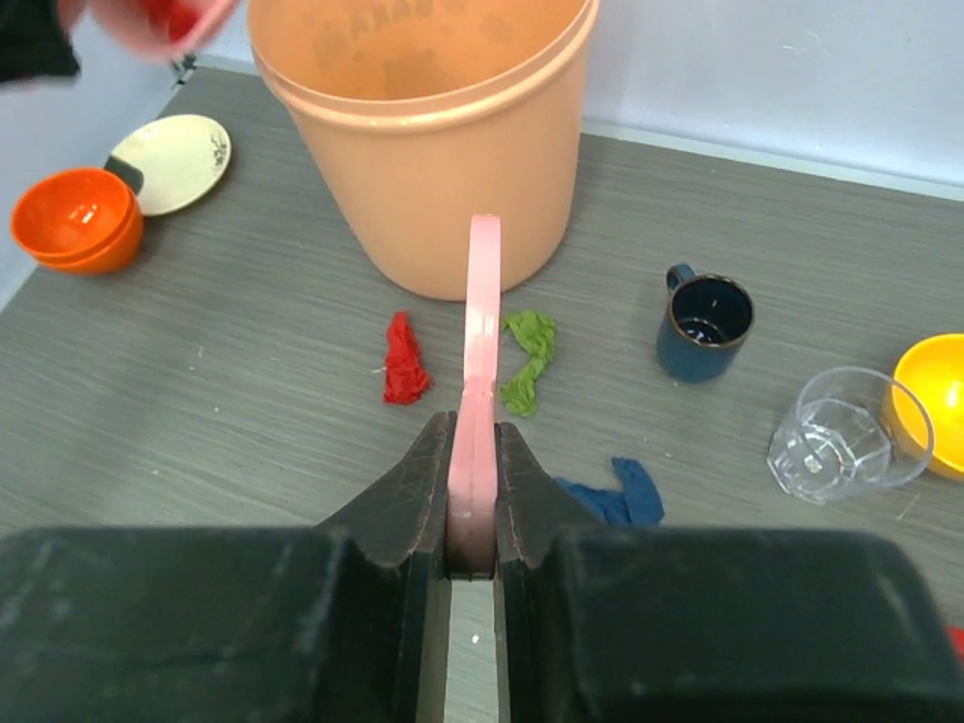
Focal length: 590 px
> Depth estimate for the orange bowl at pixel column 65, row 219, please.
About 59.7 centimetres.
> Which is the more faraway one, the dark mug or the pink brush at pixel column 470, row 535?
The dark mug.
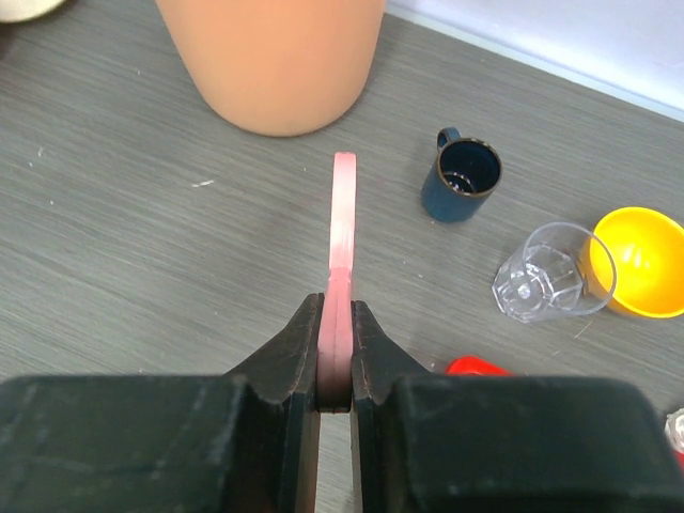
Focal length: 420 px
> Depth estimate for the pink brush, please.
About 10.6 centimetres.
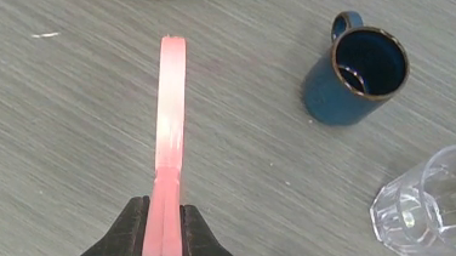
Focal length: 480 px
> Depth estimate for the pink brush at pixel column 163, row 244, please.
About 10.6 centimetres.
